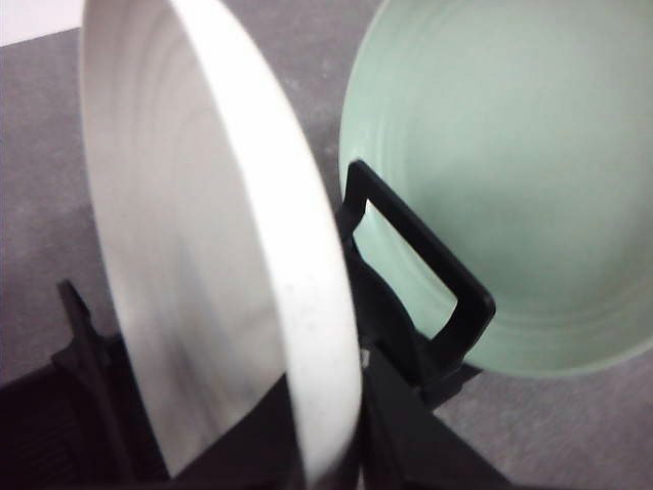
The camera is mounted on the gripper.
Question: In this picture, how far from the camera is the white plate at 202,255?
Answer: approximately 185 millimetres

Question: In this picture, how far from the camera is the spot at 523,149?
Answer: approximately 225 millimetres

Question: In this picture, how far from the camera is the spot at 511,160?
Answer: approximately 230 millimetres

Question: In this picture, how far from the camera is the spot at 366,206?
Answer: approximately 261 millimetres

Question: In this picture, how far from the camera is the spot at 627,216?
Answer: approximately 187 millimetres

